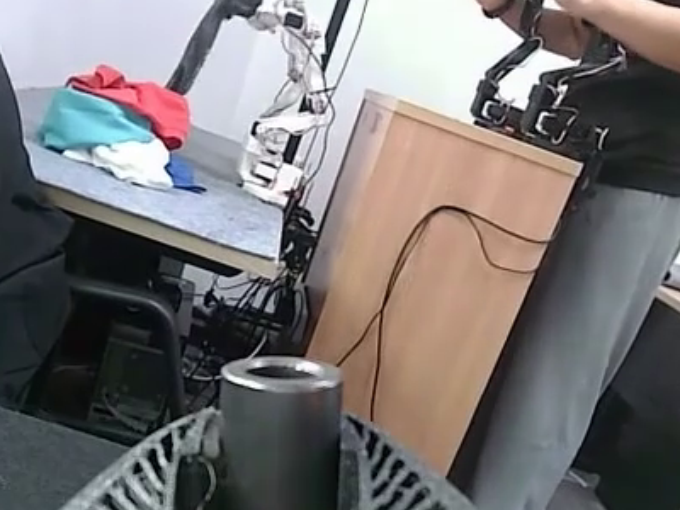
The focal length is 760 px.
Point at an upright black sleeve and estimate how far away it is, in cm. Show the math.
Location: (277, 493)
Edge pixels: (214, 477), (339, 489)
Span in pixels = sqrt((339 - 214)^2 + (489 - 477)^2) = 126 px
Actual span: about 2.1 cm
Distance = focal length * actual span / span in pixels = 760 * 2.1 / 126 = 12.7 cm
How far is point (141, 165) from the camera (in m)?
0.920
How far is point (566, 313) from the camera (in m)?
1.154
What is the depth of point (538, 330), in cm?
118.3
